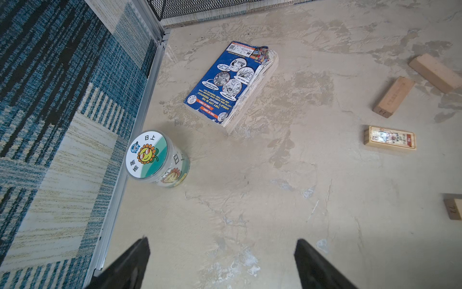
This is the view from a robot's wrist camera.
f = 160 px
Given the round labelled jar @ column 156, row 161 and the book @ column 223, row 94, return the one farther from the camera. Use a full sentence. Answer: Comparing how far the round labelled jar @ column 156, row 161 and the book @ column 223, row 94 are from the camera, the farther is the book.
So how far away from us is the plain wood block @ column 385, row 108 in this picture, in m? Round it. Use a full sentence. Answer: The depth of the plain wood block @ column 385, row 108 is 0.27 m.
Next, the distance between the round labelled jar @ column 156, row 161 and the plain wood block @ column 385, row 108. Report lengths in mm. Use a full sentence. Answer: The 3D distance between the round labelled jar @ column 156, row 161 and the plain wood block @ column 385, row 108 comes to 391 mm.
